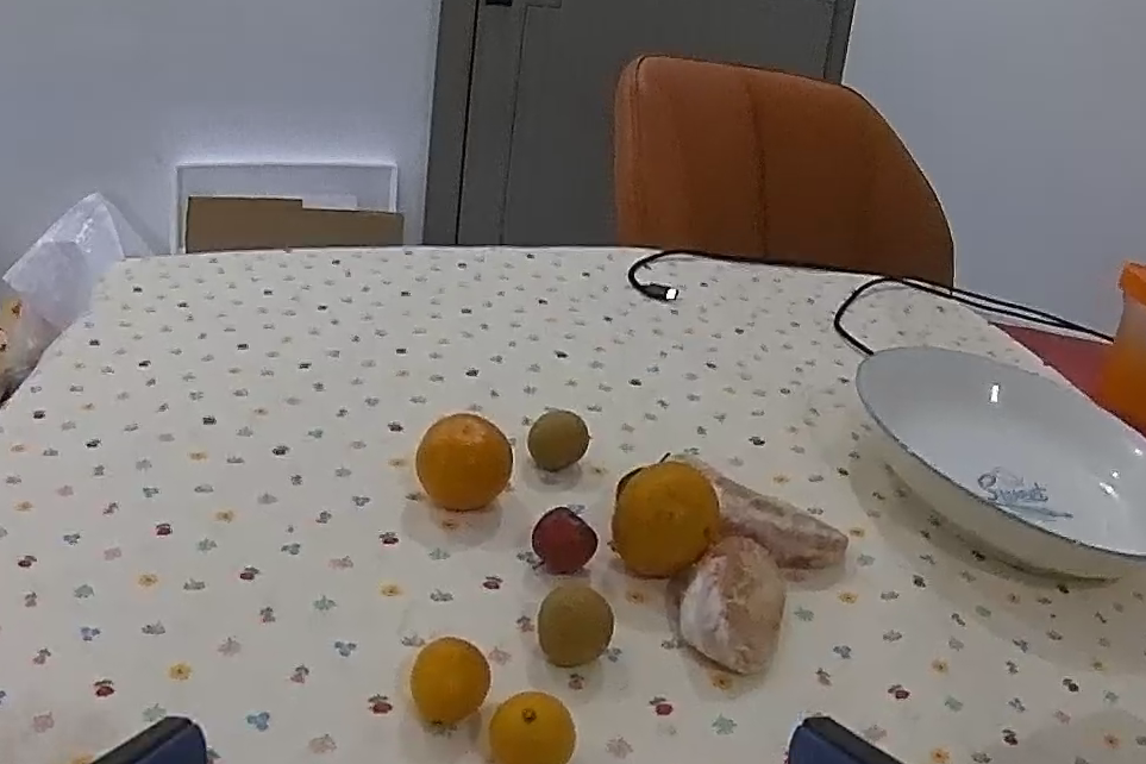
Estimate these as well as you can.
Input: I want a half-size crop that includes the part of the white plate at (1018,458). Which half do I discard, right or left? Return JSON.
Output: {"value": "left"}
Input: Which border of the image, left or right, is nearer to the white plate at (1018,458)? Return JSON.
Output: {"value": "right"}
